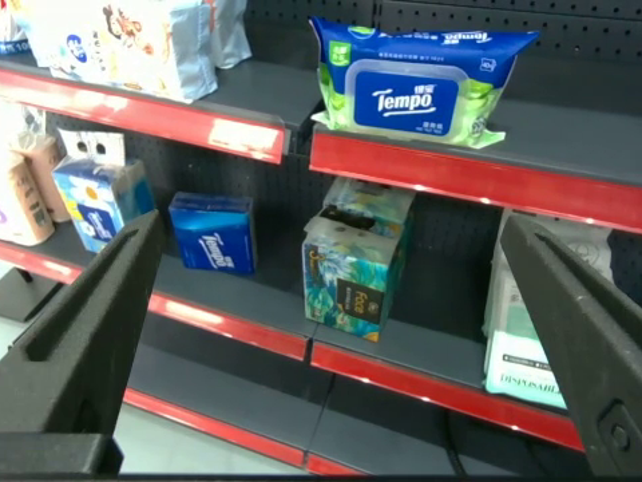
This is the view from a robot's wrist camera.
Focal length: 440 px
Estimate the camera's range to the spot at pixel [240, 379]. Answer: 110.0 centimeters
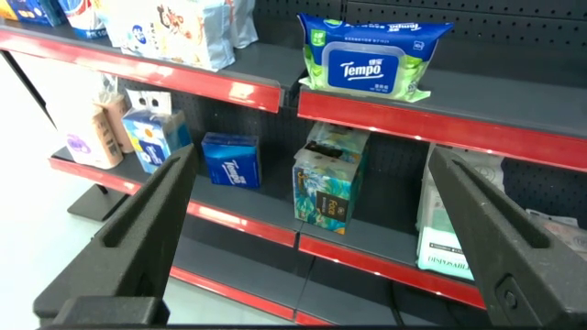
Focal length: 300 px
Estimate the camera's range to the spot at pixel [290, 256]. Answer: 111.5 centimeters
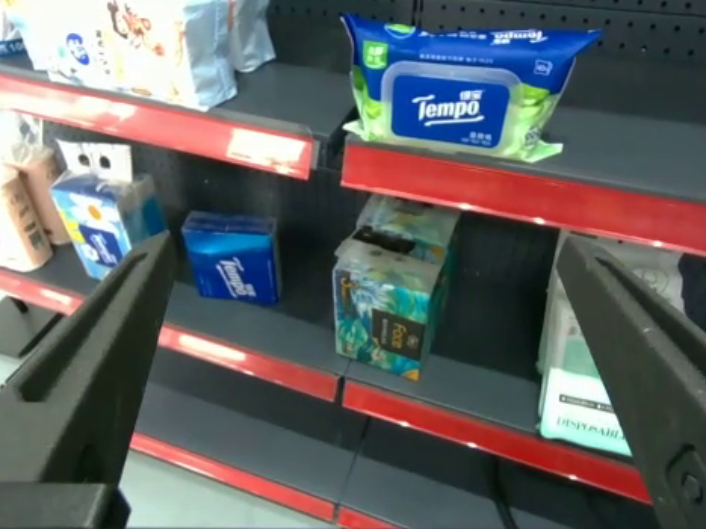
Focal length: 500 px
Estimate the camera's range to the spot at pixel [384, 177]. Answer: 46.8 centimeters
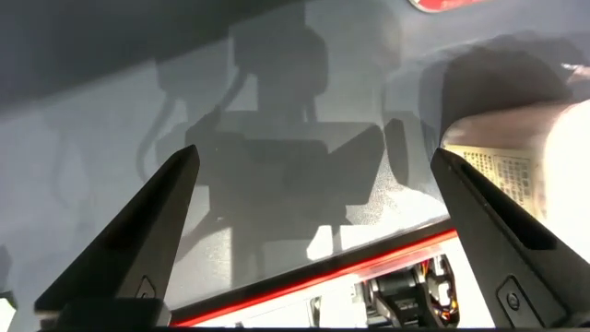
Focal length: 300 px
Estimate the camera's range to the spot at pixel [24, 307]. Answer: 16.7 centimeters
